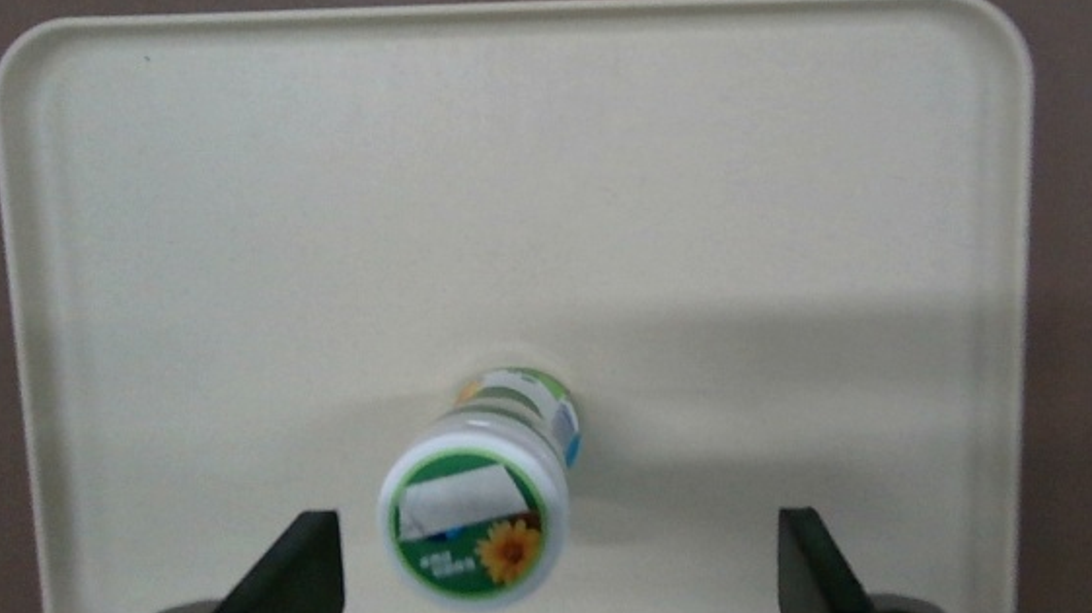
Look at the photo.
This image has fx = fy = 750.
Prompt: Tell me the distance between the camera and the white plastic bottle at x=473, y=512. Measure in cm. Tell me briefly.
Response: Estimated at 20.2 centimetres.

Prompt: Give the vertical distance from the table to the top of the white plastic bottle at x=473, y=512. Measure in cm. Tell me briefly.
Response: Its top is 9.7 centimetres up.

